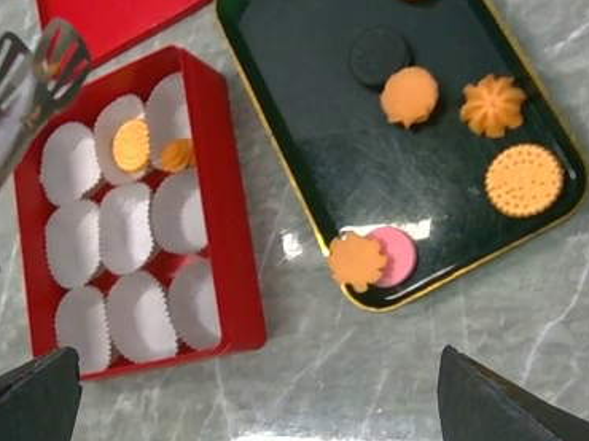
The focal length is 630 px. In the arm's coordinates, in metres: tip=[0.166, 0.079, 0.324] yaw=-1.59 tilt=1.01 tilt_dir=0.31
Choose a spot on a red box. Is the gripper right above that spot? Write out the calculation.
Red box: pixel (230, 247)
Spot straight below the gripper: (487, 337)
Error right in the image ≈ -0.185 m
Error up in the image ≈ 0.067 m
Image right, in the arm's axes = (cos(yaw), sin(yaw)) = (cos(-1.59), sin(-1.59)) = (-0.019, -1.000)
Image up, in the arm's axes = (-sin(yaw), cos(yaw)) = (1.000, -0.019)
Move = error right * image right + error up * image up = -0.185 * (-0.019, -1.000) + 0.067 * (1.000, -0.019) = (0.071, 0.184) m
Target = tip + move = (0.166, 0.079) + (0.071, 0.184) = (0.237, 0.263) m
Length of the move = sqrt(0.071^2 + 0.184^2) = 0.197 m
Lined up (within 0.02 m)? 0.197 >= 0.02, so no
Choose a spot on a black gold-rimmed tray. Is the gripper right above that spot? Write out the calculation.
Black gold-rimmed tray: pixel (298, 3)
Spot straight below the gripper: (487, 337)
Error right in the image ≈ -0.144 m
Error up in the image ≈ 0.271 m
Image right, in the arm's axes = (cos(yaw), sin(yaw)) = (cos(-1.59), sin(-1.59)) = (-0.019, -1.000)
Image up, in the arm's axes = (-sin(yaw), cos(yaw)) = (1.000, -0.019)
Move = error right * image right + error up * image up = -0.144 * (-0.019, -1.000) + 0.271 * (1.000, -0.019) = (0.274, 0.139) m
Target = tip + move = (0.166, 0.079) + (0.274, 0.139) = (0.440, 0.218) m
Length of the move = sqrt(0.274^2 + 0.139^2) = 0.307 m
Lined up (within 0.02 m)? 0.307 >= 0.02, so no
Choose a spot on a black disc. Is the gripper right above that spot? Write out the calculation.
Black disc: pixel (379, 53)
Spot straight below the gripper: (487, 337)
Error right in the image ≈ -0.073 m
Error up in the image ≈ 0.213 m
Image right, in the arm's axes = (cos(yaw), sin(yaw)) = (cos(-1.59), sin(-1.59)) = (-0.019, -1.000)
Image up, in the arm's axes = (-sin(yaw), cos(yaw)) = (1.000, -0.019)
Move = error right * image right + error up * image up = -0.073 * (-0.019, -1.000) + 0.213 * (1.000, -0.019) = (0.214, 0.069) m
Target = tip + move = (0.166, 0.079) + (0.214, 0.069) = (0.380, 0.148) m
Length of the move = sqrt(0.214^2 + 0.069^2) = 0.225 m
Lined up (within 0.02 m)? 0.225 >= 0.02, so no
